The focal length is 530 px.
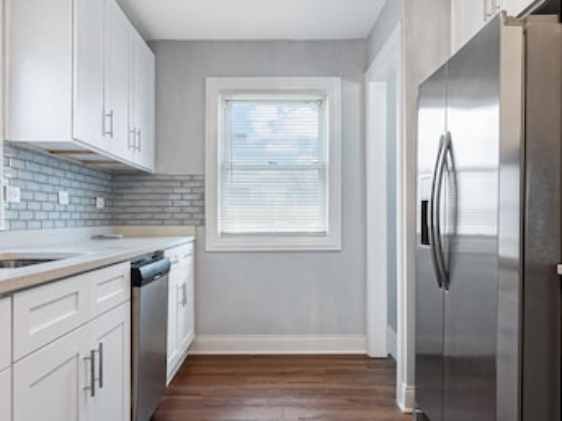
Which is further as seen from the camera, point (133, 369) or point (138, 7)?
point (138, 7)

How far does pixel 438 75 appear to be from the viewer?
8.22 ft

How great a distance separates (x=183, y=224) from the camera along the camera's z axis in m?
4.31

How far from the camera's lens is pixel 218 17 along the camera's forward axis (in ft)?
12.7

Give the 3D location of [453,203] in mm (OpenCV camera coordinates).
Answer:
(732, -28, 2267)

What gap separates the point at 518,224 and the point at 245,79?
115 inches

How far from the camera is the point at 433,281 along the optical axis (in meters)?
2.48

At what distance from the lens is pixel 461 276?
2.18m

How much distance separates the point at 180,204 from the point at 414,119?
2067mm

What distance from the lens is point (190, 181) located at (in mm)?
4326

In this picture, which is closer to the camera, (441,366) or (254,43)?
(441,366)

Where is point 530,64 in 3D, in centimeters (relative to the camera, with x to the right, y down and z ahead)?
(87, -51, 188)

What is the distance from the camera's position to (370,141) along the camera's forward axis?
417 cm

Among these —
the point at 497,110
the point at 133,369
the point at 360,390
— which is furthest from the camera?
the point at 360,390

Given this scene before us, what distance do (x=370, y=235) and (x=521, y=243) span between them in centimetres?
236

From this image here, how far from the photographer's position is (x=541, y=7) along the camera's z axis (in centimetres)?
208

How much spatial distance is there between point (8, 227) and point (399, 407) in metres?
2.31

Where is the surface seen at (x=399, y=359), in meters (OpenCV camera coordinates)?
(0.70, 0.88, 3.11)

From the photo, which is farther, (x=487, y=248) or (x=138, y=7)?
(x=138, y=7)

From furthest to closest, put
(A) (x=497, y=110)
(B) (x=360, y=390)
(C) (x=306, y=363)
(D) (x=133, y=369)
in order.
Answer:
(C) (x=306, y=363) > (B) (x=360, y=390) > (D) (x=133, y=369) > (A) (x=497, y=110)

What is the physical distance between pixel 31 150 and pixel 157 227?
1.52 metres

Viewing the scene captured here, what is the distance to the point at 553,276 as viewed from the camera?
184 centimetres

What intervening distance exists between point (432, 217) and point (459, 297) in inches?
16.2
